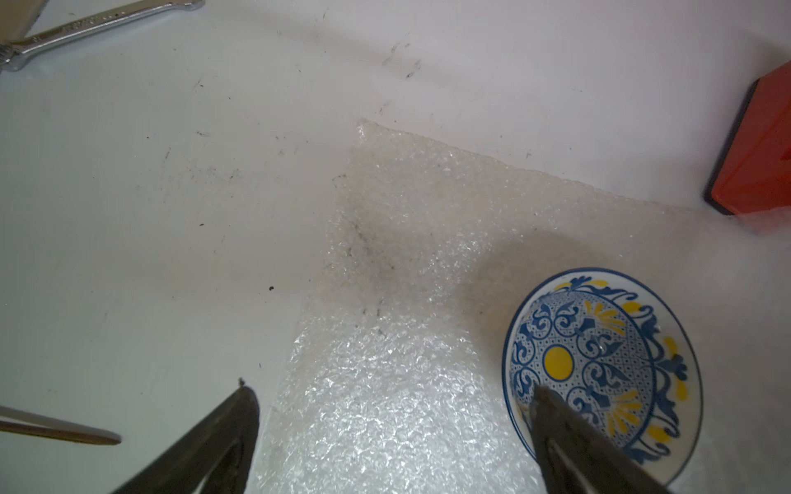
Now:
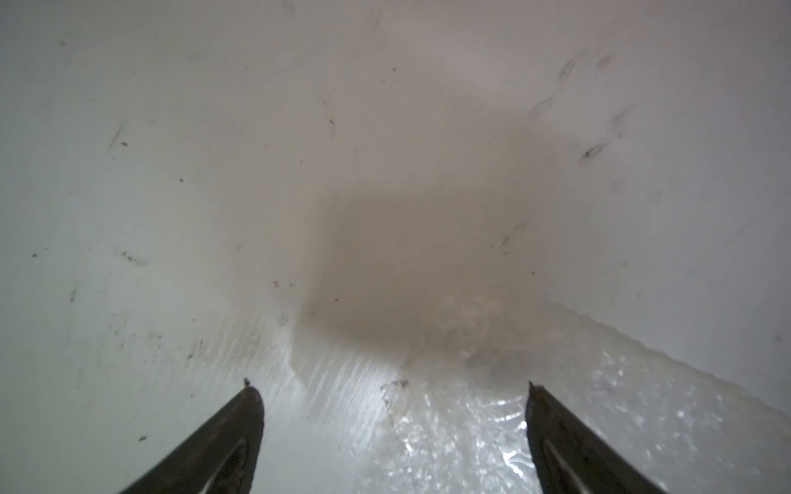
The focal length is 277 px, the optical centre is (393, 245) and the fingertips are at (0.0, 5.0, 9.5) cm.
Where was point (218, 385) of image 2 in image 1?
[247, 190]
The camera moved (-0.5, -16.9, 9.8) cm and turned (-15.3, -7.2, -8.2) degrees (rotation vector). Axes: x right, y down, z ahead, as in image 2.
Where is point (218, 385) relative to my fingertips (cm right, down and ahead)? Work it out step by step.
Match in image 1: (247, 190)
Lens distortion: small
With the camera's turn undone = (247, 190) rotated by (15.3, 7.2, 8.2) degrees = (292, 93)
Parallax in y = 93 − 385 = -292 px
Pixels from centre = 93 − 245 = -152 px
Depth = (focal length × move down − pixels from centre × move ahead) ÷ parallax = (277 × (-16.9) − (-152) × 9.8) ÷ (-292) = (-4681.3 − (-1489.6)) ÷ (-292) = -3191.7 ÷ (-292) = 10.9 cm
Right of the camera ≈ -6.9 cm
Down from the camera ≈ 5.2 cm
Offset = (right, down, depth) − fingertips = (-6.9, 5.2, 10.9) − (0.0, 5.0, 9.5) = (-6.9, 0.2, 1.4) cm
Between the fingers? no
